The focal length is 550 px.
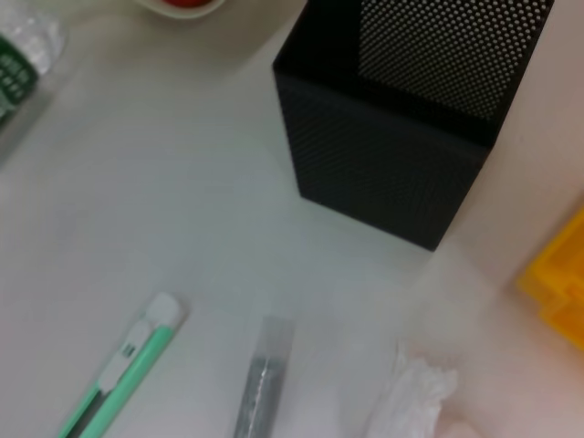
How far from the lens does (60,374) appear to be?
9.90 inches

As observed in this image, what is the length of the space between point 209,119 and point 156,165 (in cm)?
3.6

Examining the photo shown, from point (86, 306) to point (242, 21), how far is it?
0.17 metres

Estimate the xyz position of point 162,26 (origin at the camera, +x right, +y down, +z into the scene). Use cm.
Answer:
(-7.5, -10.8, 31.0)

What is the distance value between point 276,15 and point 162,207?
0.406 feet

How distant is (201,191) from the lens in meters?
0.28

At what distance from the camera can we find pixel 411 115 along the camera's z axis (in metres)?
0.17

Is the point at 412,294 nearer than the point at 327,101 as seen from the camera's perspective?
No

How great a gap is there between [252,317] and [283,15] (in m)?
0.17

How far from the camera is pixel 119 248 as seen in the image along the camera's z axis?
0.883 ft

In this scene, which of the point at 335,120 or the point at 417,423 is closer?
the point at 335,120

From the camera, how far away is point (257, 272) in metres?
0.26

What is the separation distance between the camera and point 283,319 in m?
0.25

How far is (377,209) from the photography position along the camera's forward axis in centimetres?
23.7

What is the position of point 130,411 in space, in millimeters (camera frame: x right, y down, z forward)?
(-73, 84, 244)

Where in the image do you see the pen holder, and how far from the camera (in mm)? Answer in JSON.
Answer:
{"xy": [401, 138], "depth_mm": 172}

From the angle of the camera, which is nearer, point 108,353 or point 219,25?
point 108,353

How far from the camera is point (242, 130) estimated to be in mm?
285
